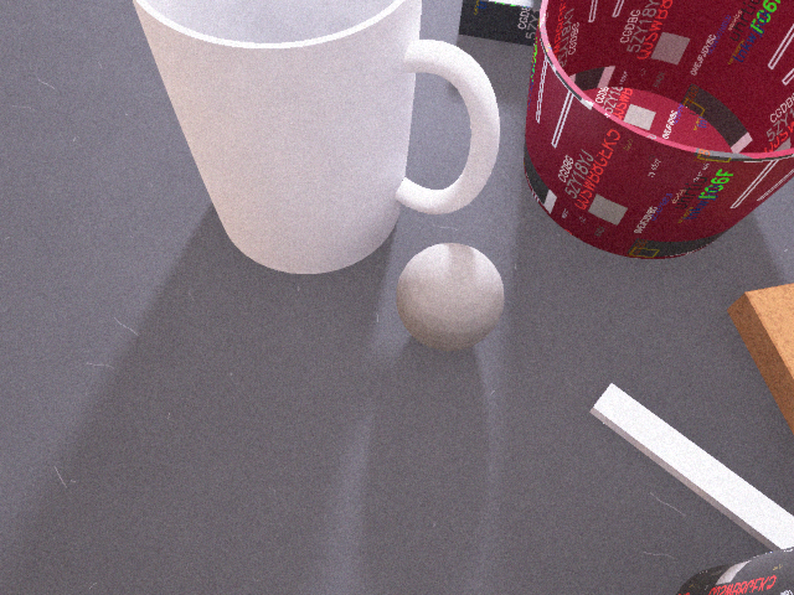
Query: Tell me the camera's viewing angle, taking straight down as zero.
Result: 30°
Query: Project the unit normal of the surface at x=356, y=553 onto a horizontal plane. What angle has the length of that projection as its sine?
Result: 0°
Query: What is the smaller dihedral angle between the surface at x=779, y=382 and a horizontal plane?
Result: 90°
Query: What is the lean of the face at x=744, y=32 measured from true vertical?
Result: 7°
